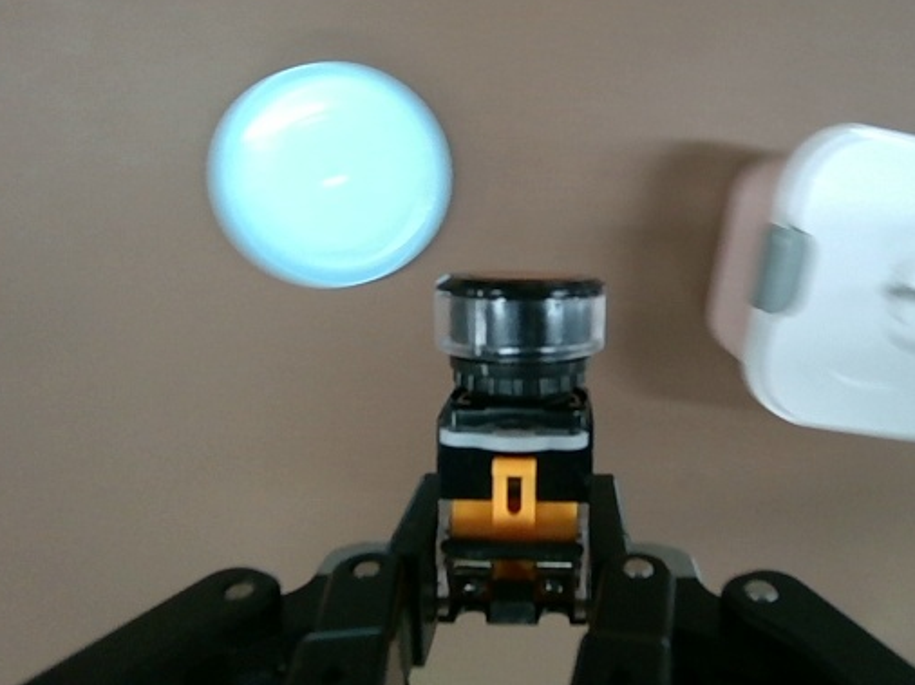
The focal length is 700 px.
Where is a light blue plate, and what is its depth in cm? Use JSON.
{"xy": [328, 156], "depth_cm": 59.3}
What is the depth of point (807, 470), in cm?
74.2
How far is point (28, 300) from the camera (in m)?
0.57
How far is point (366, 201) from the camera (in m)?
0.60
